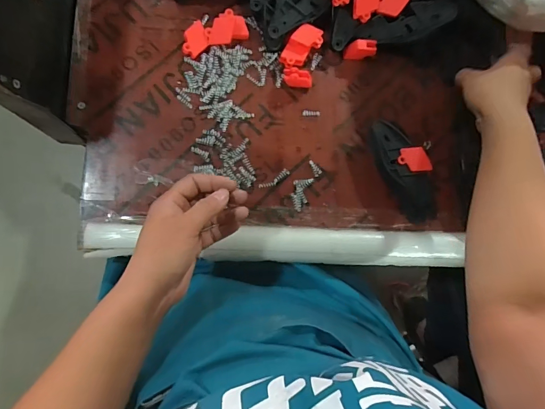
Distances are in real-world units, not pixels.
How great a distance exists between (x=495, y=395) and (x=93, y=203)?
43.9cm

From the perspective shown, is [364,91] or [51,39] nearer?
[51,39]

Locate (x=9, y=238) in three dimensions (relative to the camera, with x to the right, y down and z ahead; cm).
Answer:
(-78.9, 10.3, 109.1)

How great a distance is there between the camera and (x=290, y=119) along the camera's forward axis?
475 millimetres

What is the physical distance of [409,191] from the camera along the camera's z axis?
45.4cm

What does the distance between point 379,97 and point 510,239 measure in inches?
10.06

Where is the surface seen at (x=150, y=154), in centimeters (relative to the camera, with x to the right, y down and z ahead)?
(-15.1, -6.2, 45.2)

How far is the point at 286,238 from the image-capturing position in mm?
446

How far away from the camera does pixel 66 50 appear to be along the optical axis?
0.457 metres

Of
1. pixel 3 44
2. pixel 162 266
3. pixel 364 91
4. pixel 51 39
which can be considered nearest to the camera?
pixel 162 266

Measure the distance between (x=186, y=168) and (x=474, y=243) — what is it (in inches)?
13.11

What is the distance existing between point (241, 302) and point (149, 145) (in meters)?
0.224

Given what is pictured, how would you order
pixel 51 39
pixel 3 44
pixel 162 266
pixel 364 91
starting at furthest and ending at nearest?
pixel 364 91 > pixel 51 39 > pixel 3 44 > pixel 162 266

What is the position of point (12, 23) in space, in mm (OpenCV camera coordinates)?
(-250, -174, 350)

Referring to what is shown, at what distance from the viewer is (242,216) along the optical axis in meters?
0.365

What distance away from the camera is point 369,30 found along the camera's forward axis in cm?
47.8

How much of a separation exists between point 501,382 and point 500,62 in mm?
349

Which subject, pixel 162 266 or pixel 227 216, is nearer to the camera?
pixel 162 266

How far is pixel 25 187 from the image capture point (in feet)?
3.568

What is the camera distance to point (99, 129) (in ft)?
1.457

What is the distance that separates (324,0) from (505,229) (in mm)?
349

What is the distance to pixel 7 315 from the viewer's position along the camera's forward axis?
43.42 inches

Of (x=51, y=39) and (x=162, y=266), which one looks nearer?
(x=162, y=266)
